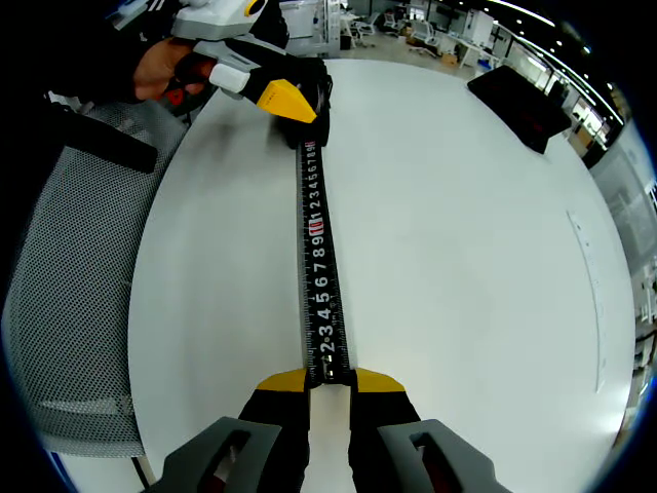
width (the black tape measure)	2.2 cm
